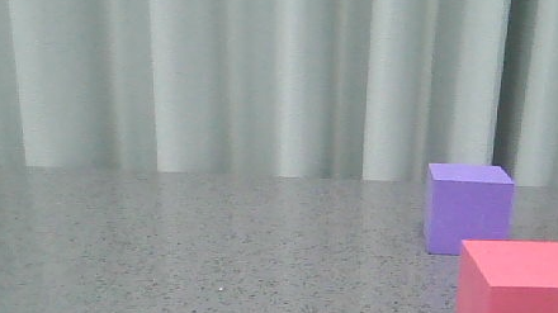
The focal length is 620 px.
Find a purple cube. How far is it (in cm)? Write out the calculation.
Pixel: (468, 198)
Opposite edges: (426, 207), (510, 212)
Size in the image = √((510 − 426)² + (212 − 207)²) = 84 px
True size ≈ 6.4 cm
Distance = focal length × true size / size in the image = 620 × 6.4 / 84 = 47.2 cm
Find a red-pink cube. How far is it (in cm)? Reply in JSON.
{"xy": [535, 303], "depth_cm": 28.1}
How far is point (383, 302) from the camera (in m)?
0.400
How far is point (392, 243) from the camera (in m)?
0.505
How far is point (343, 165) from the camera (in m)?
0.742
